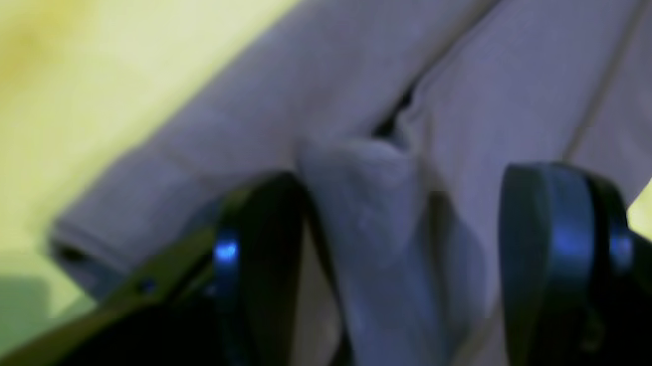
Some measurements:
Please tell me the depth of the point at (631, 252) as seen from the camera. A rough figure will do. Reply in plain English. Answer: 8 centimeters or so.
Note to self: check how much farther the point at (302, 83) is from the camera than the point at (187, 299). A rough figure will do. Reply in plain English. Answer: Something like 6 centimeters.
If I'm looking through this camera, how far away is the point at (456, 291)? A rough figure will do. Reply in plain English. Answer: Around 14 centimeters.
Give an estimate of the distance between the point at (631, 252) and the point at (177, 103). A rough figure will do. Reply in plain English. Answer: roughly 10 centimeters
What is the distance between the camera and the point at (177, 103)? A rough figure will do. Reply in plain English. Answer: The camera is 13 centimeters from the point at (177, 103).
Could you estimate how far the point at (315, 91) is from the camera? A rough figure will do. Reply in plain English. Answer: Estimated at 14 centimeters.
